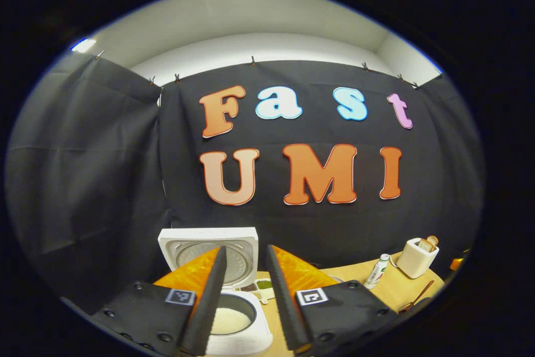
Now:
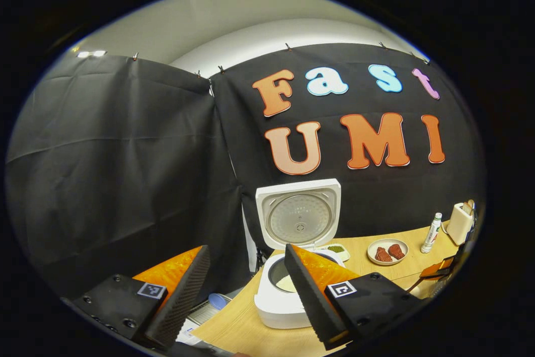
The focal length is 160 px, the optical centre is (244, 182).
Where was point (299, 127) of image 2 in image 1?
[236, 153]
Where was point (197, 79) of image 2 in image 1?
[148, 86]
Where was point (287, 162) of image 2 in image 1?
[219, 190]
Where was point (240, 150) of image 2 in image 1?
[172, 171]
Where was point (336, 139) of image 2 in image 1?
[276, 170]
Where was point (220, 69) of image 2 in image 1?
[176, 77]
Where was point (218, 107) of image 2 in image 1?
[160, 120]
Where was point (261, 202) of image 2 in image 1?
[165, 245]
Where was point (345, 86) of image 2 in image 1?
[299, 110]
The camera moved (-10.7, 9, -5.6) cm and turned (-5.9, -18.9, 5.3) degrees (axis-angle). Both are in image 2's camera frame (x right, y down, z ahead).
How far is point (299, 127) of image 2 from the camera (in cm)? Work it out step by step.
Same point in image 1: (236, 153)
Lens distortion: too large to triangulate
Estimated depth ≈ 81.1 cm
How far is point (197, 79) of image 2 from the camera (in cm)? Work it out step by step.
Same point in image 1: (148, 86)
Lens distortion: too large to triangulate
Estimated depth ≈ 96.4 cm
